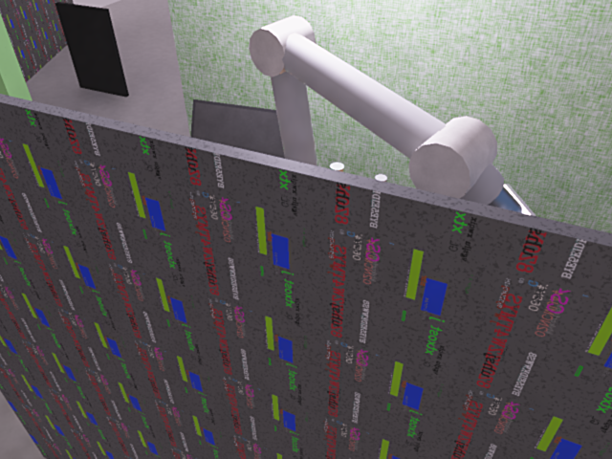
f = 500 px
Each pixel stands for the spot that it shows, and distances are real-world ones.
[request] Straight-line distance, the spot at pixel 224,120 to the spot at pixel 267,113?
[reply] 14 cm
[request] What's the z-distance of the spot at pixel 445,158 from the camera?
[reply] 62 cm
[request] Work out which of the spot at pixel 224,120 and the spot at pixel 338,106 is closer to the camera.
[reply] the spot at pixel 338,106
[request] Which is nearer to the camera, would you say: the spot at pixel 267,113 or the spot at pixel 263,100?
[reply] the spot at pixel 267,113
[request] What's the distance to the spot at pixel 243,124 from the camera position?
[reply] 147 cm
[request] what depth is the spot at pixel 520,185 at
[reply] 154 cm
